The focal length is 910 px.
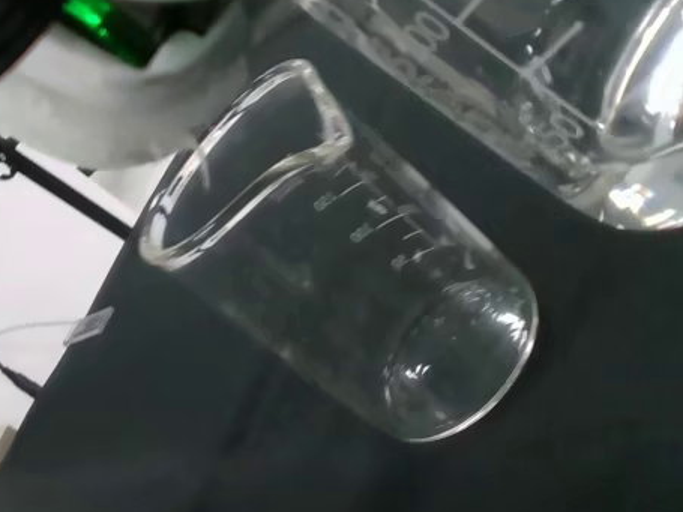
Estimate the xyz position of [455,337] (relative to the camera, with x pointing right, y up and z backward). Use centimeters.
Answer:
(3.1, -2.2, -24.9)

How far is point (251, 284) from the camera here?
225 millimetres

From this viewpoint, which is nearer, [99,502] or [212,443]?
[212,443]

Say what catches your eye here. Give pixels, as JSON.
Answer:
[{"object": "table beaker", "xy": [344, 290]}, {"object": "held beaker", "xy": [584, 33]}]

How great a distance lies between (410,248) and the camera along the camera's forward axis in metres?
0.23

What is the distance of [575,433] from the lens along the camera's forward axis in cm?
22.9

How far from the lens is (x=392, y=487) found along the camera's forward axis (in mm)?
263

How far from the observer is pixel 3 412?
4.353ft

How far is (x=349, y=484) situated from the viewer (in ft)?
0.91

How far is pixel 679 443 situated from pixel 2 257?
4.023ft

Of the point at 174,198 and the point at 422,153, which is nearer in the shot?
the point at 174,198

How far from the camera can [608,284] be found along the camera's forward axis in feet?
0.82

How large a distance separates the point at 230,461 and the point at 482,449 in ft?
0.39

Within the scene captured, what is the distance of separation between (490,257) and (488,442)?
0.05 meters

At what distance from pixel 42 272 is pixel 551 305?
3.823 feet

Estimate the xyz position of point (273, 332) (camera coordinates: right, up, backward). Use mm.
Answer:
(-18, -20, -237)

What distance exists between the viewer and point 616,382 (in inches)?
9.01

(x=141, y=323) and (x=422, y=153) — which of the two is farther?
(x=141, y=323)
